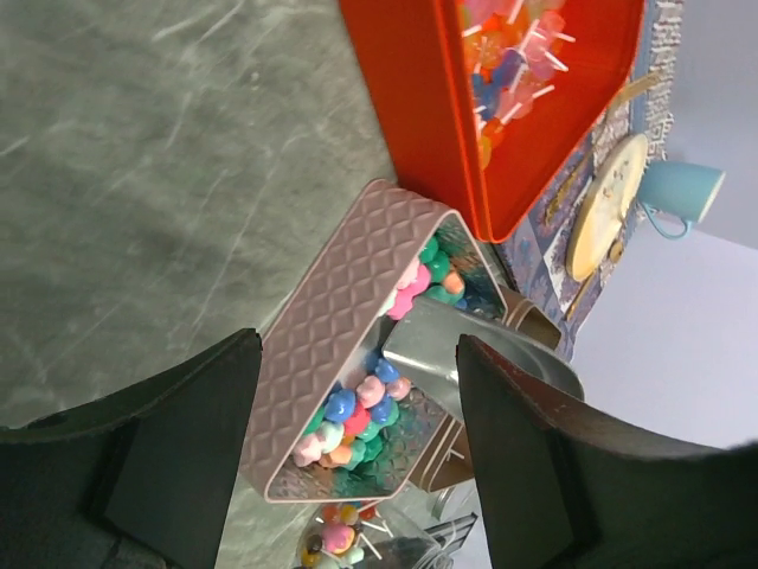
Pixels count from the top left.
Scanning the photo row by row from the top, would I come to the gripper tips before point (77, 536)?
Yes.
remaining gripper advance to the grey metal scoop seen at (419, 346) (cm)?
~9cm.
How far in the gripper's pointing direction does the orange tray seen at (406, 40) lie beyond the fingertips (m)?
~0.11m.
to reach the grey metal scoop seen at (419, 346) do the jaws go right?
Yes.
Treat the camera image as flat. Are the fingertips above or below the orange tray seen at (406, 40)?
Below.
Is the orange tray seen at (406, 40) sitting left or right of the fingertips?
Right.
